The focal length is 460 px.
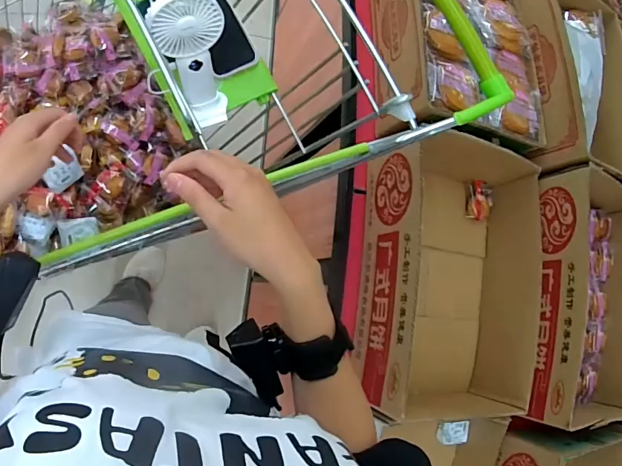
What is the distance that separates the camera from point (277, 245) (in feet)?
1.10

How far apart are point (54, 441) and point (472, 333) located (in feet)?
2.45

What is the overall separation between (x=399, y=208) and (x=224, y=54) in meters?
0.33

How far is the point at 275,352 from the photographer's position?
1.205 feet

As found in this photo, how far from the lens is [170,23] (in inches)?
17.67

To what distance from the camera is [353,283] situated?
72.0 cm

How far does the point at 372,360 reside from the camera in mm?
647

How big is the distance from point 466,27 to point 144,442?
0.53 metres

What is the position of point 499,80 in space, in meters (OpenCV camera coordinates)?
(0.231, -0.172, 0.484)

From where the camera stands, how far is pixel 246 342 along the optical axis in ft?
1.18

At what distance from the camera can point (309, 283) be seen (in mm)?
345

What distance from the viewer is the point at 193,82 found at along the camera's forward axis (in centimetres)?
53.7

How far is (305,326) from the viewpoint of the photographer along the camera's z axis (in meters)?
0.35

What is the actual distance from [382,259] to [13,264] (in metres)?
0.50

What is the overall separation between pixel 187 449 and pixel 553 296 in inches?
24.74

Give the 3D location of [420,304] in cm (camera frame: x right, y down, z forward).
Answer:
(19.0, 11.5, 75.1)

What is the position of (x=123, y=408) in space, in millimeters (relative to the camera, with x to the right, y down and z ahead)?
(-93, 93, 211)
